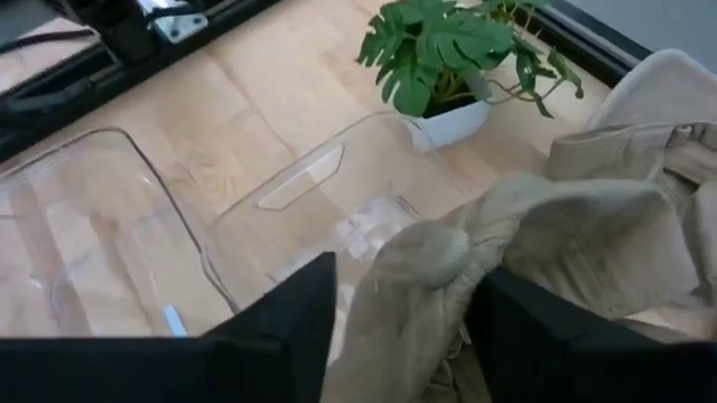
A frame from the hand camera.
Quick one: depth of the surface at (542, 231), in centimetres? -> Roughly 11.2 centimetres.
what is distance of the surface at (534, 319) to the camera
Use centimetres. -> Roughly 6.5 centimetres.
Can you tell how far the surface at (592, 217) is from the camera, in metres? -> Roughly 0.114 metres.
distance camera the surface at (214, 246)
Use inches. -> Roughly 13.1 inches.
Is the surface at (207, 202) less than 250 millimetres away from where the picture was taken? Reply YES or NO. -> NO.
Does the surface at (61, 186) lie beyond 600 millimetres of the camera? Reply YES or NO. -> NO.
